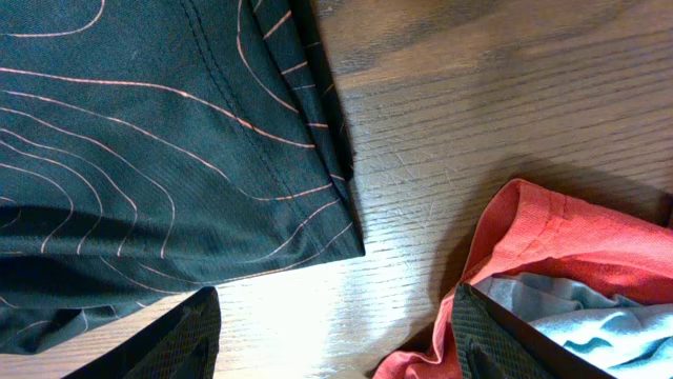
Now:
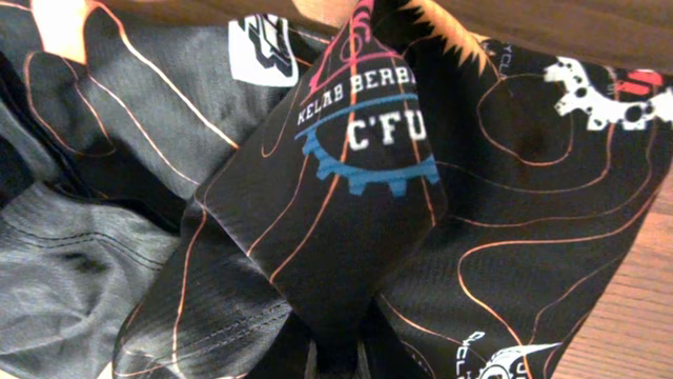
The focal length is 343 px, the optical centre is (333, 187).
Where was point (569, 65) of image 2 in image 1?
out of view
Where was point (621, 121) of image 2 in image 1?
out of view
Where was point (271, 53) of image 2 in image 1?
out of view
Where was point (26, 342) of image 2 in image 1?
out of view
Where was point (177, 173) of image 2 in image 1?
out of view
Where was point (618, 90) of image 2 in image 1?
out of view
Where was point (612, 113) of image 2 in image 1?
out of view
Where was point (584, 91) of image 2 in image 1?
out of view
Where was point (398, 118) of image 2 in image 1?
out of view
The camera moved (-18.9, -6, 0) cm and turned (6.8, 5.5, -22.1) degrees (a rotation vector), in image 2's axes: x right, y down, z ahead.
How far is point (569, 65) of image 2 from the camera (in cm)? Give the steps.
Same point in image 1: out of view, so can't triangulate
Depth: about 10.4 cm
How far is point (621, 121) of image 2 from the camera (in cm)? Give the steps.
Same point in image 1: out of view, so can't triangulate
Depth: about 10.7 cm
